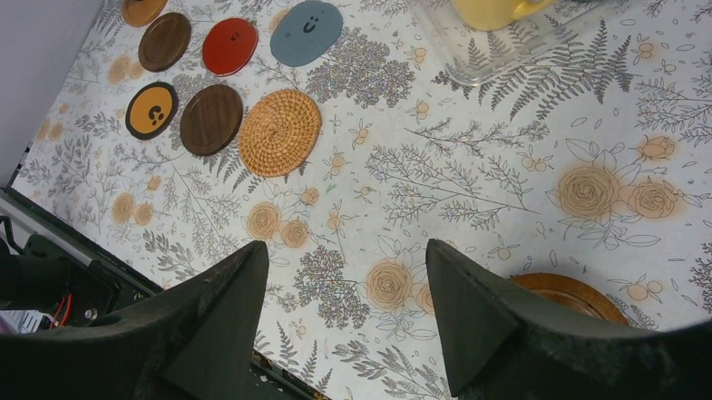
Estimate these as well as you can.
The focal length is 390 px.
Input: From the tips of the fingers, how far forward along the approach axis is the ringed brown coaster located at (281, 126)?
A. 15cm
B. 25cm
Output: B
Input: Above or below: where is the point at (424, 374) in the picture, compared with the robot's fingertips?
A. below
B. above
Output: A
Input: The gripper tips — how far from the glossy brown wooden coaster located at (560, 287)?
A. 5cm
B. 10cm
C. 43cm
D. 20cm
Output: D
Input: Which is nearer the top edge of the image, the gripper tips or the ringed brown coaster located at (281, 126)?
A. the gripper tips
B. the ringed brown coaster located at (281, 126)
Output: B
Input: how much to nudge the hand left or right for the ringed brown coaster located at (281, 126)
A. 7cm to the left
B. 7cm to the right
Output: A
